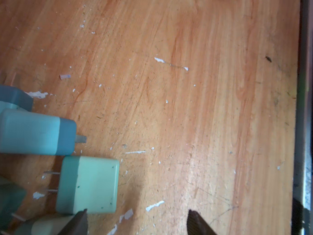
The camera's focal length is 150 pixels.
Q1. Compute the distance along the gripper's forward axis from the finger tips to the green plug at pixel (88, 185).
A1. 2.6 cm.

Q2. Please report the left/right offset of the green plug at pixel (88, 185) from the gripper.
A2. Left 3.6 cm.

